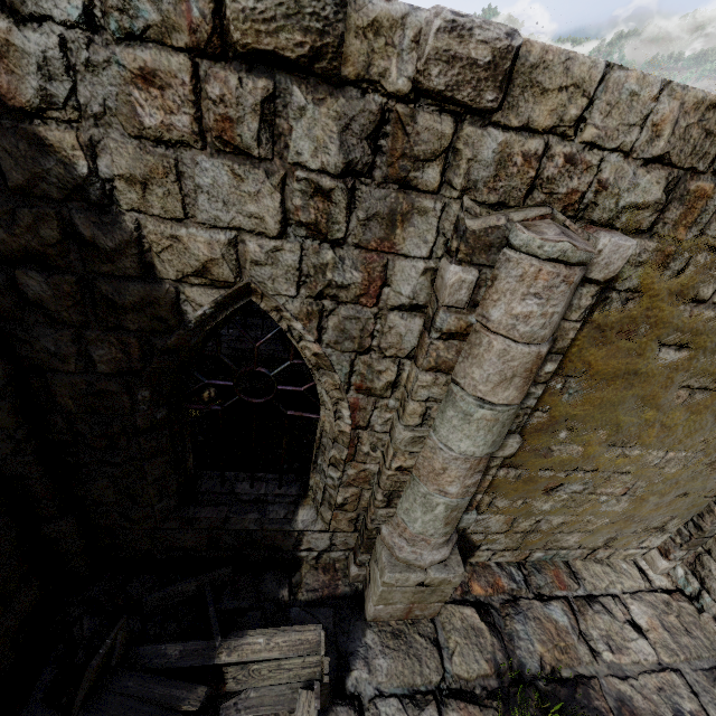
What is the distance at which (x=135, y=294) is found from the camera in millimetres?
2756

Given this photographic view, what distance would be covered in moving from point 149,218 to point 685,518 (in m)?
8.10

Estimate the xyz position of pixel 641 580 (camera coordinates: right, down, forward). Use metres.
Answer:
(4.75, 3.72, 5.99)

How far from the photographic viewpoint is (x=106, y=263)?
261cm

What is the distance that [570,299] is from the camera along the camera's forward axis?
8.73ft

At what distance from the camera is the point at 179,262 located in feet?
8.70

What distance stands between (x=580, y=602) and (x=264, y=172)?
711 centimetres

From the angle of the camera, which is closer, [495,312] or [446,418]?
[495,312]

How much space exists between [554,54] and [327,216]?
5.54 ft

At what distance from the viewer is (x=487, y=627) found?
4.95 meters

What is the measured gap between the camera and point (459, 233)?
102 inches

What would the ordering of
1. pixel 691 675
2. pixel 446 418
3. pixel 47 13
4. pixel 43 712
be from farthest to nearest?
pixel 691 675 → pixel 43 712 → pixel 446 418 → pixel 47 13

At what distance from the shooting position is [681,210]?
281cm

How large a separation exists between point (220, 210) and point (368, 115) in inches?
45.7

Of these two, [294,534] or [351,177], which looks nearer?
[351,177]

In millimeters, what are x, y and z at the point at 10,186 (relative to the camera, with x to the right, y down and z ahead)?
(-2215, -1095, 2283)

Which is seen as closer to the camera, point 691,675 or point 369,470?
point 369,470

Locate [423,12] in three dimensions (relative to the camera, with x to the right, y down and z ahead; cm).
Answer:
(37, -194, 202)

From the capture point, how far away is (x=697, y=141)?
254 cm

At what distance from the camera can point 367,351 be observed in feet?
10.7

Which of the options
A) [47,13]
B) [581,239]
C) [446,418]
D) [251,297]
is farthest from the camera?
[446,418]

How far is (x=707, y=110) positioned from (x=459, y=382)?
8.24 ft

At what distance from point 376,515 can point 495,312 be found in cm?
286
